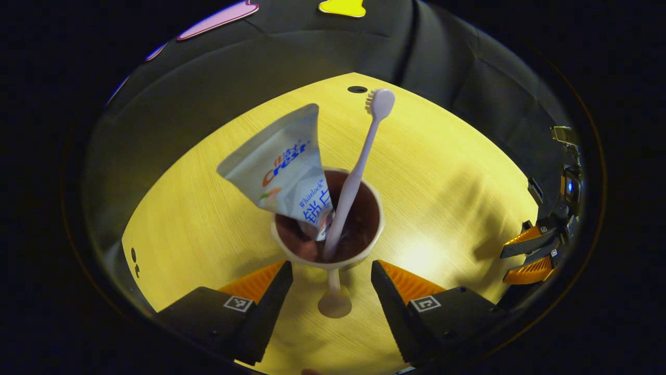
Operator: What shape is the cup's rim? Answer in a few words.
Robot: Round
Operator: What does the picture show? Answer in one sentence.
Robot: A wide-angle view past two black and orange gripper jaws shows a cup holding a toothbrush and a toothpaste tube on a yellow wooden table.
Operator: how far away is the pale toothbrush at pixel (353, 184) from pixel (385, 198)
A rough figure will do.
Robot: roughly 12 centimetres
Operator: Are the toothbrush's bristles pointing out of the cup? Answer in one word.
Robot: Yes
